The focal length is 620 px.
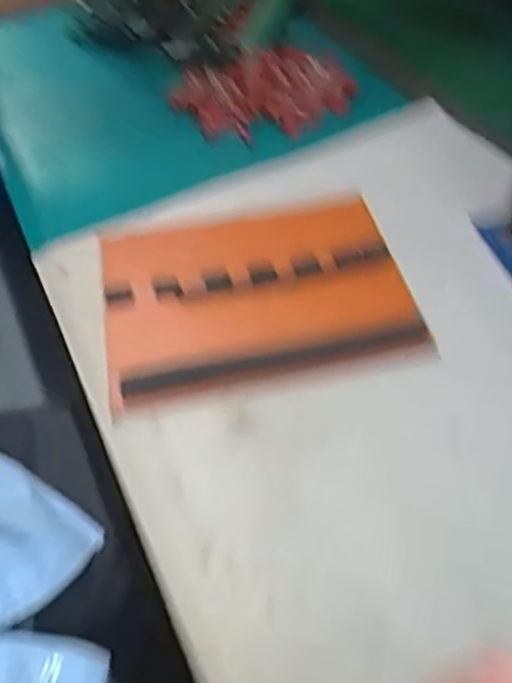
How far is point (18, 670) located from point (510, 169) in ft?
1.484

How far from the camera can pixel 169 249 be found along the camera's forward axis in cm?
38.6

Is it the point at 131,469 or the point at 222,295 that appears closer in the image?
the point at 131,469

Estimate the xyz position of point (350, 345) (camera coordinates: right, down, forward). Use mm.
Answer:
(51, 1, 335)

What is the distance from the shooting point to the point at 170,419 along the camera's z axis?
312 millimetres

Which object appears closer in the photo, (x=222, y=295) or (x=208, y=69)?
(x=222, y=295)

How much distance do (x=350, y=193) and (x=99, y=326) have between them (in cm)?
18.6

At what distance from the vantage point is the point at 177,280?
366mm

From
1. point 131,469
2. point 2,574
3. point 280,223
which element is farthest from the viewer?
point 2,574

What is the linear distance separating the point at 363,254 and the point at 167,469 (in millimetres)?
171

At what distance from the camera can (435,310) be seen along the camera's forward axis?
370 millimetres

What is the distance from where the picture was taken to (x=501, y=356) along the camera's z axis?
33.9 centimetres

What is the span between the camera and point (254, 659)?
260 millimetres

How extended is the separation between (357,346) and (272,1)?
0.398m

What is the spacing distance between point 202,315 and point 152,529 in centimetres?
11.9

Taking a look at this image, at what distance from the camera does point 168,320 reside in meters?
0.352

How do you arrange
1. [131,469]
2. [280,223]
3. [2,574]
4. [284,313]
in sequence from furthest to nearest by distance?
[2,574]
[280,223]
[284,313]
[131,469]

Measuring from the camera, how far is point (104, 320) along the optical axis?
1.131 ft

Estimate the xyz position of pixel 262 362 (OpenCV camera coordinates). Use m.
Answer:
(0.004, 0.010, 0.331)

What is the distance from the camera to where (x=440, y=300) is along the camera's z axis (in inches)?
14.71

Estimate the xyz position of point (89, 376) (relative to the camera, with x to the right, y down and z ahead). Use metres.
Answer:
(-0.087, 0.017, 0.336)

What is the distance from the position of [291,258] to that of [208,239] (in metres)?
0.054

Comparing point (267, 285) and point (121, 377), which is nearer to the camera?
point (121, 377)
